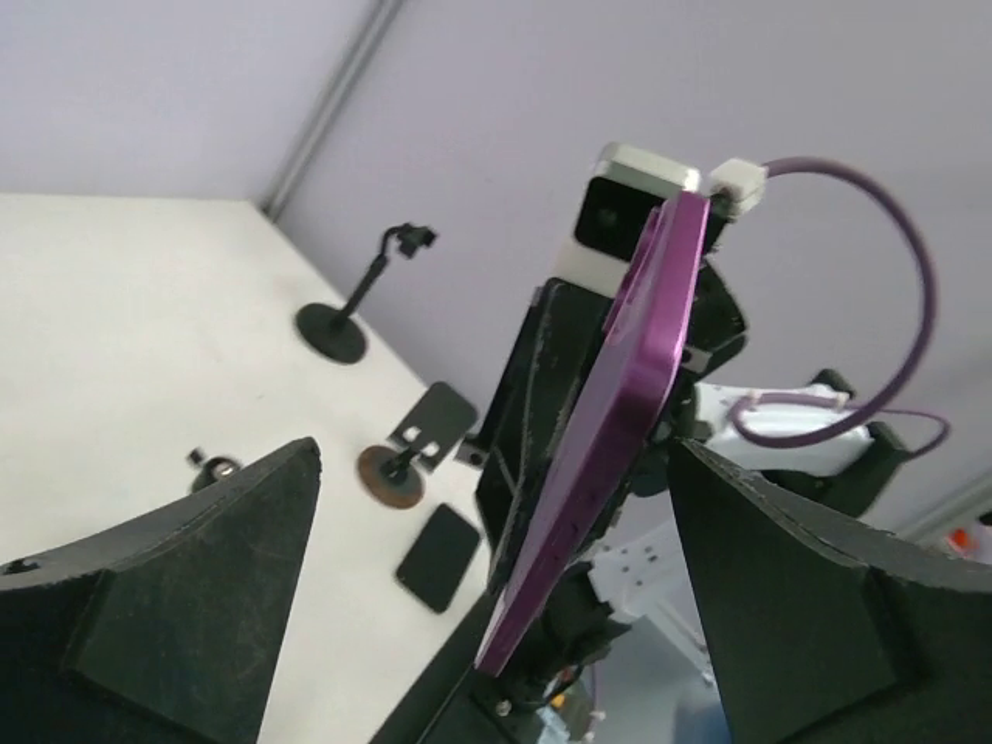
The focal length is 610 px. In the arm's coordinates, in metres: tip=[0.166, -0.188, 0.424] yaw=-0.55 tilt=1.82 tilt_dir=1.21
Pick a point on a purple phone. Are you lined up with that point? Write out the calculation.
Purple phone: at (628, 386)
Spot straight below the gripper: (492, 451)
Gap right in the picture ≈ -0.009 m, after correcting for the viewing angle (in raw pixels, the point is right of the landing spot)
Gap up in the picture ≈ -0.036 m, after correcting for the viewing angle (in raw pixels, the point is above the landing spot)
Picture right, in the arm's axes = (cos(yaw), sin(yaw)) = (cos(-0.55), sin(-0.55)) = (0.853, -0.523)
Picture up, in the arm's axes = (-sin(yaw), cos(yaw)) = (0.523, 0.853)
Move = gap right × picture right + gap up × picture up = -0.009 × (0.853, -0.523) + (-0.036) × (0.523, 0.853) = (-0.027, -0.026) m
Target = tip + move = (0.166, -0.188) + (-0.027, -0.026) = (0.139, -0.214) m
Distance to move = √((-0.027)² + (-0.026)²) = 0.037 m
Lined up (within 0.02 m)? 0.037 ≥ 0.02, so no
